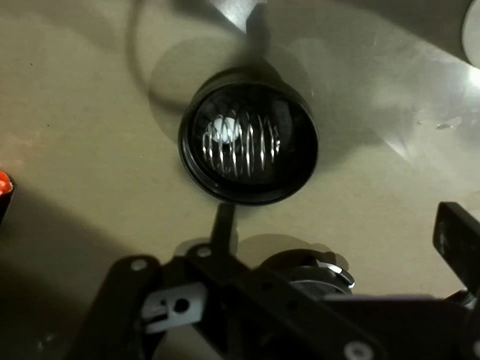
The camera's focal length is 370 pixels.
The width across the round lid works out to 0.094 m.
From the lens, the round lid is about 0.244 m away.
